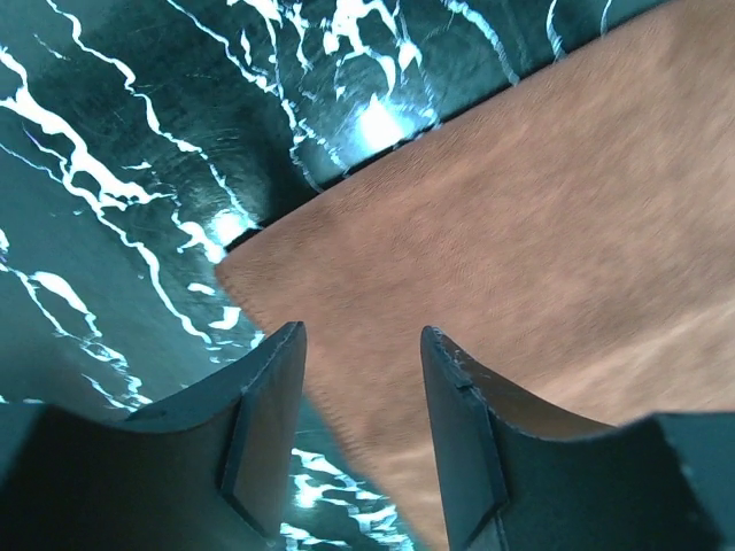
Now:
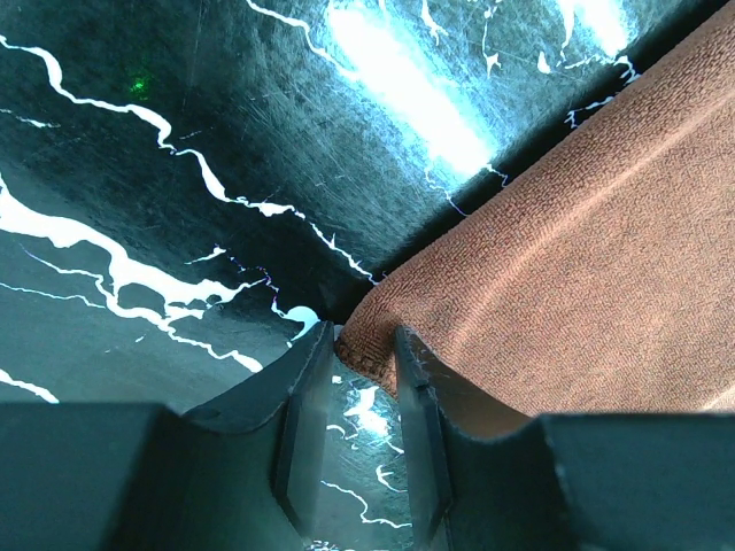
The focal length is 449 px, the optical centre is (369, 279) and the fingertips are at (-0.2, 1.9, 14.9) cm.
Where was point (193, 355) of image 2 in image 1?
[110, 237]
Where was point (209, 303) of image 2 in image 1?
[131, 201]
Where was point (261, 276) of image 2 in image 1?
[170, 191]
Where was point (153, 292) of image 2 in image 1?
[96, 181]
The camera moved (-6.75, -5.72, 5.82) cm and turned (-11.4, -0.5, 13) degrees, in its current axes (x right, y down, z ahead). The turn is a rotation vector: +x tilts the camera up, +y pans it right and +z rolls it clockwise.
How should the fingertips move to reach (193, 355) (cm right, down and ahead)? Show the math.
In image 1: (110, 237)
Lens distortion: small
Without the rotation = (110, 237) rotated by (11.4, 0.5, -13) degrees = (96, 207)
Parallax in y = 207 - 355 = -148 px
Pixels from centre = 207 - 279 = -72 px
Depth = (focal length * move down - pixels from centre * move ahead) / parallax = (449 * (-5.72) - (-72) * 5.82) / (-148) = (-2568.28 - (-419.04)) / (-148) = -2149.24 / (-148) = 14.5 cm
Right of the camera = (x - centre x) * depth / focal length = (193 - 369) * 14.5 / 449 = -5.7 cm
Down from the camera = (y - centre y) * depth / focal length = (355 - 279) * 14.5 / 449 = 2.5 cm
From the fingertips = (right, down, depth) - fingertips = (-5.7, 2.5, 14.5) - (-0.2, 1.9, 14.9) = (-5.5, 0.6, -0.4) cm
Between the fingers? no
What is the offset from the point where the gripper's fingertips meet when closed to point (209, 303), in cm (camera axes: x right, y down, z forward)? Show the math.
In image 1: (131, 201)
Lens distortion: small
Without the rotation = (131, 201) rotated by (11.4, 0.5, -13) degrees = (104, 165)
Parallax in y = 165 - 303 = -138 px
Pixels from centre = 165 - 279 = -114 px
Depth = (focal length * move down - pixels from centre * move ahead) / parallax = (449 * (-5.72) - (-114) * 5.82) / (-138) = (-2568.28 - (-663.48)) / (-138) = -1904.8 / (-138) = 13.8 cm
Right of the camera = (x - centre x) * depth / focal length = (209 - 369) * 13.8 / 449 = -4.9 cm
Down from the camera = (y - centre y) * depth / focal length = (303 - 279) * 13.8 / 449 = 0.7 cm
From the fingertips = (right, down, depth) - fingertips = (-4.9, 0.7, 13.8) - (-0.2, 1.9, 14.9) = (-4.7, -1.2, -1.1) cm
Between the fingers? maybe
